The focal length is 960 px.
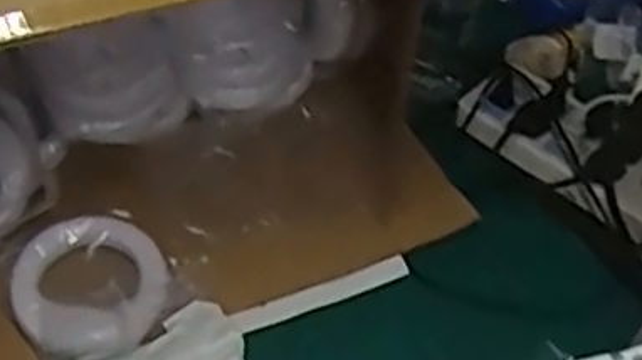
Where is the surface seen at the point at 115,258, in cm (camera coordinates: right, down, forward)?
(-18.6, 7.1, 85.8)

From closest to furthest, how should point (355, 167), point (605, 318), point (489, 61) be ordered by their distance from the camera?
point (605, 318) → point (355, 167) → point (489, 61)

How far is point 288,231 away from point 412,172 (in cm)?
13.3

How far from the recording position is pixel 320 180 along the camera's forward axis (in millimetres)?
961

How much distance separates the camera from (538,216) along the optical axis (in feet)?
3.047

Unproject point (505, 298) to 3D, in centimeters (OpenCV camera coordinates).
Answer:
(16.6, 10.7, 88.8)

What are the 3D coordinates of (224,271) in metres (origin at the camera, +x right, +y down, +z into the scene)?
(-0.091, 0.086, 0.902)

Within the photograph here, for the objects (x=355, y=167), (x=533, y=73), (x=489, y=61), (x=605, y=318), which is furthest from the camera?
(x=489, y=61)

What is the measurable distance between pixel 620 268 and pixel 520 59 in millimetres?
280

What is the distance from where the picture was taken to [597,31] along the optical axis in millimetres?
1119

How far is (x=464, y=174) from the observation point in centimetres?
96.8

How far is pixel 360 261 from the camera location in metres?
0.910

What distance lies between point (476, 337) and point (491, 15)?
460mm

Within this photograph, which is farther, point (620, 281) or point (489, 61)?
point (489, 61)

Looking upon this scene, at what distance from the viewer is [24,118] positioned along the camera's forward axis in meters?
0.934

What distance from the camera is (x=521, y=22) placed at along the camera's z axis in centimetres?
117.6

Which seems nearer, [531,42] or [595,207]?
[595,207]

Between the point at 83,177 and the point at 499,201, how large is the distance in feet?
1.392

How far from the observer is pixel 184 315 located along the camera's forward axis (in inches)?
31.42

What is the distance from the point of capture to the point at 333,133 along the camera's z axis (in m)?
0.990

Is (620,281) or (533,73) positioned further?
(533,73)

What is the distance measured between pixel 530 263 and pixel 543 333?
0.069 m

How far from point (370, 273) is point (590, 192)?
0.225 m
